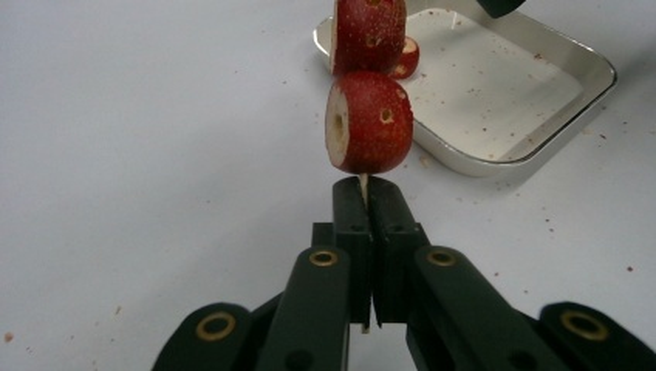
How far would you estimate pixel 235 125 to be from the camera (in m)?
0.183

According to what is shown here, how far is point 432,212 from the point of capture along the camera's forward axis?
159 mm

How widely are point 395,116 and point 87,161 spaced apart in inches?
6.14

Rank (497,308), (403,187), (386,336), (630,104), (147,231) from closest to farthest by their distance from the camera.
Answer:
1. (497,308)
2. (386,336)
3. (147,231)
4. (403,187)
5. (630,104)

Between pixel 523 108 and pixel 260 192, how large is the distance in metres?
0.165

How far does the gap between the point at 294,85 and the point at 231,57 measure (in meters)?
0.050

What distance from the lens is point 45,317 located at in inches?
4.78

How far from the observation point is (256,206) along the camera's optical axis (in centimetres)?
15.5

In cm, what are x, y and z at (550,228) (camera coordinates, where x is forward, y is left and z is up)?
(15.7, -10.5, -2.0)

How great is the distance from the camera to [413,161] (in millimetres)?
176

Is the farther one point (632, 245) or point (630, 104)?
point (630, 104)

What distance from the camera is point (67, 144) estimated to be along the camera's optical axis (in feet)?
0.555

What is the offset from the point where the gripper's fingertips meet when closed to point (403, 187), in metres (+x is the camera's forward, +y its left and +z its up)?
(0.053, -0.027, 0.006)

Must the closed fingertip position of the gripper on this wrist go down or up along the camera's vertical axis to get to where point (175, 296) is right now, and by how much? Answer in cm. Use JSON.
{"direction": "down", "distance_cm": 3.5}

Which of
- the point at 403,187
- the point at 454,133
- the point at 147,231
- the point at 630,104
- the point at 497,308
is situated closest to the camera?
the point at 497,308

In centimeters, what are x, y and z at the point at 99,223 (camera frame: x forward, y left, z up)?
(14.5, 9.9, -1.6)

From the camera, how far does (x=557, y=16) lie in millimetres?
285

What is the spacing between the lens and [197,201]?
0.505 feet

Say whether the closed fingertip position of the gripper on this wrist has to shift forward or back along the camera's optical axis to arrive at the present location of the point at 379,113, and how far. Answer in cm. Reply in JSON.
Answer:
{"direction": "back", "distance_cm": 2.8}

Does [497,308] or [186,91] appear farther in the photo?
[186,91]

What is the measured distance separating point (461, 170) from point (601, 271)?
0.073m

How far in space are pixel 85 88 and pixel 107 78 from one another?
1.4 cm

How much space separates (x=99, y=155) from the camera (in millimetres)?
167

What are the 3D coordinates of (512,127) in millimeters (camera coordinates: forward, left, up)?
(193, -106, 34)

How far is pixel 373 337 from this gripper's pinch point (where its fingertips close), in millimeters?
49

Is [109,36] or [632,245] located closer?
[632,245]

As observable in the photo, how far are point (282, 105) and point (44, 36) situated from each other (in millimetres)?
172
